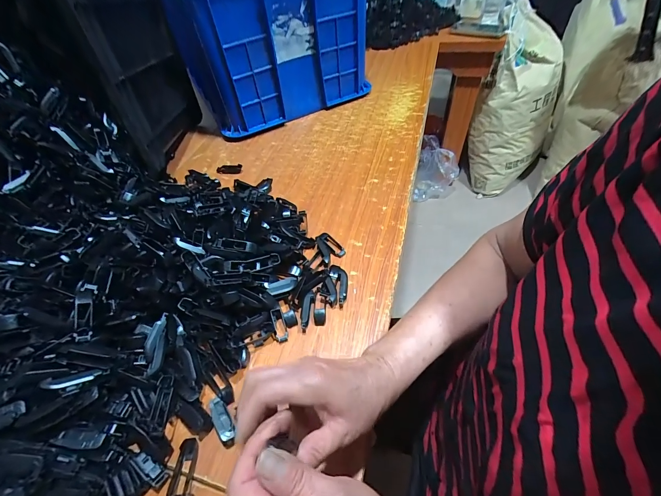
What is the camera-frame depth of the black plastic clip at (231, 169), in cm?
63.1
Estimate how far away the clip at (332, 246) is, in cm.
47.0
